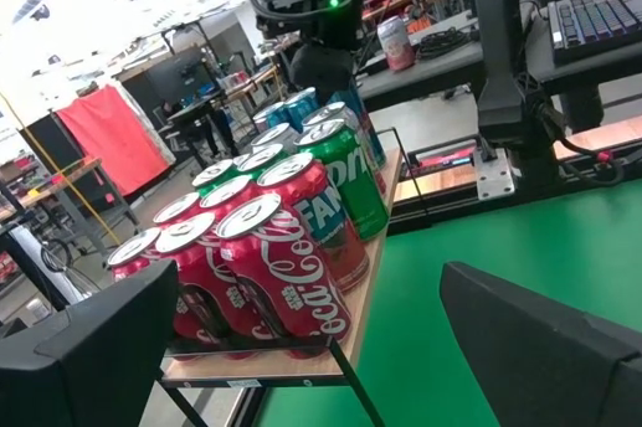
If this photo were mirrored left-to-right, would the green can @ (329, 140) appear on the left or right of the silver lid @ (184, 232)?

left

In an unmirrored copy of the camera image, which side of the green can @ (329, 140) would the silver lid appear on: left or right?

left

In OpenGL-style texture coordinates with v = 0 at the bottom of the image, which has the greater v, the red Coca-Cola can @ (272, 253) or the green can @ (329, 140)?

the green can

